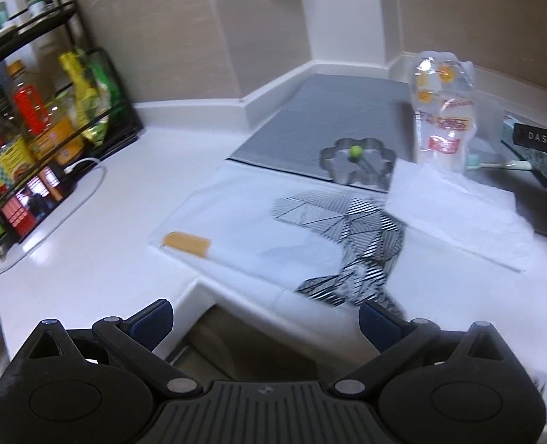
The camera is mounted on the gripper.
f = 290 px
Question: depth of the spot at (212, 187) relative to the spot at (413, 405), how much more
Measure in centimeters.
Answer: The spot at (212, 187) sits 26.6 cm further back.

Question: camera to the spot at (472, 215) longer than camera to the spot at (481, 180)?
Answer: No.

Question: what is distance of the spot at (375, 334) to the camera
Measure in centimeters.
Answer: Its depth is about 11.5 cm.

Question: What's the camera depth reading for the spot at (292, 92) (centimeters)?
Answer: Maybe 44.9 cm.

